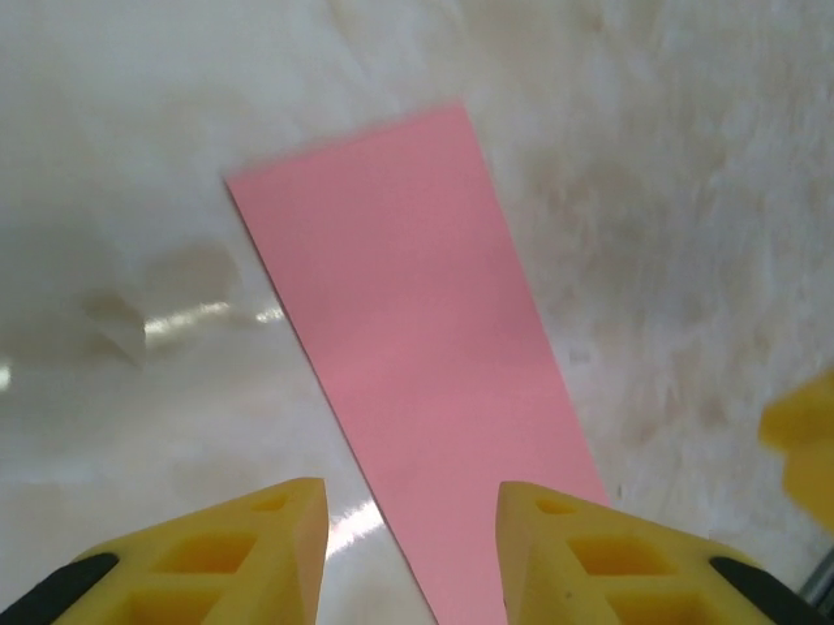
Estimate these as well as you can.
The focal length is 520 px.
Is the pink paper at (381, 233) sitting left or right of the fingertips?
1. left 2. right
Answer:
1
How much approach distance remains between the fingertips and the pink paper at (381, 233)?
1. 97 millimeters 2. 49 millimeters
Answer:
1
